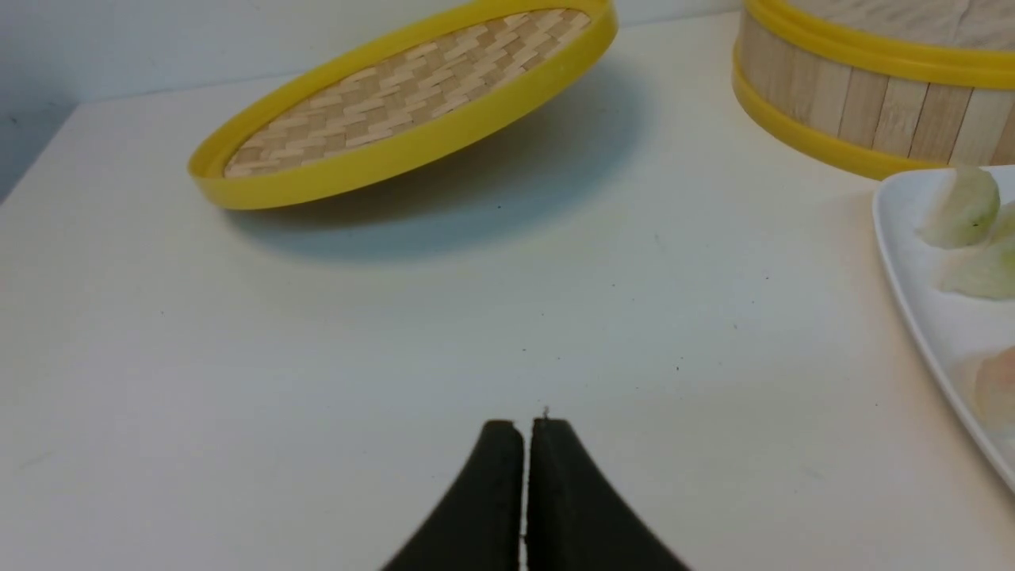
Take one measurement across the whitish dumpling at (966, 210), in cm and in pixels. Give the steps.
Real size ~ 3.9 cm
Opposite edges: (946, 248), (988, 173)
Size in pixels = sqrt((988 - 946)**2 + (248 - 173)**2) = 86 px
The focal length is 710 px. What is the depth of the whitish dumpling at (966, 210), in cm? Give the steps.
Distance = focal length * real size / size in pixels = 710 * 3.9 / 86 = 32.2 cm
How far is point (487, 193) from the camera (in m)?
0.400
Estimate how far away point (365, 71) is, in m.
0.493
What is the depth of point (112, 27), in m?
0.511
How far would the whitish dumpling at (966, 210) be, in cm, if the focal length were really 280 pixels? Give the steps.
Distance = focal length * real size / size in pixels = 280 * 3.9 / 86 = 12.7 cm
